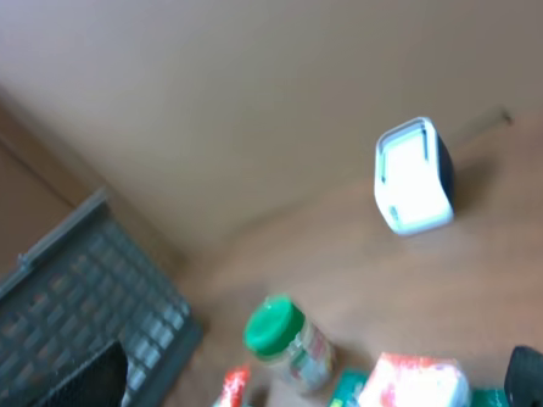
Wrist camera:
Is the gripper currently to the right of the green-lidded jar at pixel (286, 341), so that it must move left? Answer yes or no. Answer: yes
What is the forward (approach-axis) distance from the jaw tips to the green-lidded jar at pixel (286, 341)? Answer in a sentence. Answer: Along where the gripper points, the separation between its tips and the green-lidded jar at pixel (286, 341) is 230 mm.
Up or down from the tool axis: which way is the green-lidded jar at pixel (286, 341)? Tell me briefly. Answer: It's down in the gripper's frame.
